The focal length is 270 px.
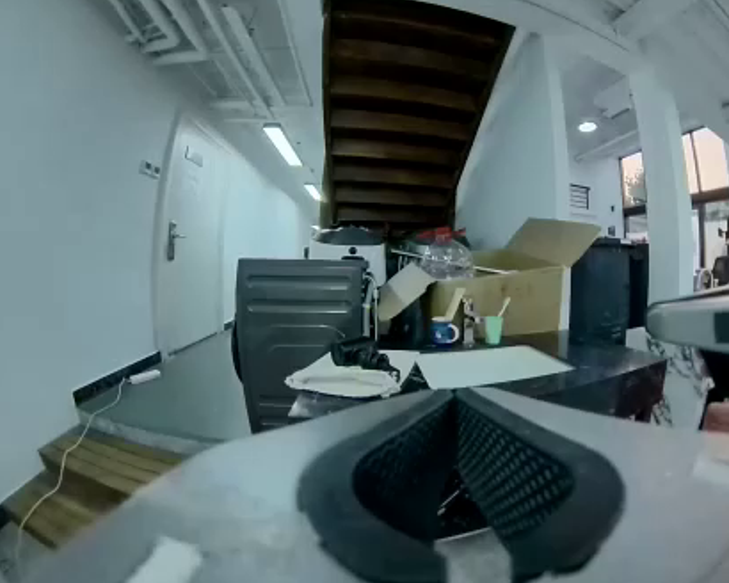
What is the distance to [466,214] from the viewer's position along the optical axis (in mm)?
2375

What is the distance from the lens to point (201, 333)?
9.072ft

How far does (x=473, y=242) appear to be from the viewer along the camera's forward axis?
7.308 ft

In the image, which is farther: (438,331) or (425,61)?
(425,61)

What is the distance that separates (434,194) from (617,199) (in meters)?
4.146

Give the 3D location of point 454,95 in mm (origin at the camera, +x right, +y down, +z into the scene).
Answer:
(609, -1509, 1643)

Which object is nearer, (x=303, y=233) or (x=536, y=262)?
(x=536, y=262)

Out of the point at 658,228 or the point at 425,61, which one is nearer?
the point at 658,228

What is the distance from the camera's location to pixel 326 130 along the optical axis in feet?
6.456

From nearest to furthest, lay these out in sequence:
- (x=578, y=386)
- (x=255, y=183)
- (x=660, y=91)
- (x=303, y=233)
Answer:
(x=578, y=386)
(x=660, y=91)
(x=255, y=183)
(x=303, y=233)

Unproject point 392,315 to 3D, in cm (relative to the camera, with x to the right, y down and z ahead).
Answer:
(9.6, 8.7, 96.7)

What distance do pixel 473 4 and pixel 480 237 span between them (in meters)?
1.701

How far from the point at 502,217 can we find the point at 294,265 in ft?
4.780

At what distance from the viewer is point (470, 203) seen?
2281 millimetres

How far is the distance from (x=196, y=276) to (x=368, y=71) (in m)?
2.427

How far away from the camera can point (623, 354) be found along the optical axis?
1.939 ft

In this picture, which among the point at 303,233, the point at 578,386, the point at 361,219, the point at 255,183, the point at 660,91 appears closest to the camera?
the point at 578,386

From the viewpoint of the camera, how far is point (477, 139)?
1924 mm

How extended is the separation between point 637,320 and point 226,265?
13.133ft

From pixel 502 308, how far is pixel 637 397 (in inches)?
21.07

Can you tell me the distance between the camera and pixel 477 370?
2.232ft

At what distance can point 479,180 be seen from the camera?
2.060 metres

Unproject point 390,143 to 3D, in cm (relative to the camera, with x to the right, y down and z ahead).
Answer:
(17.0, -128.1, 212.1)
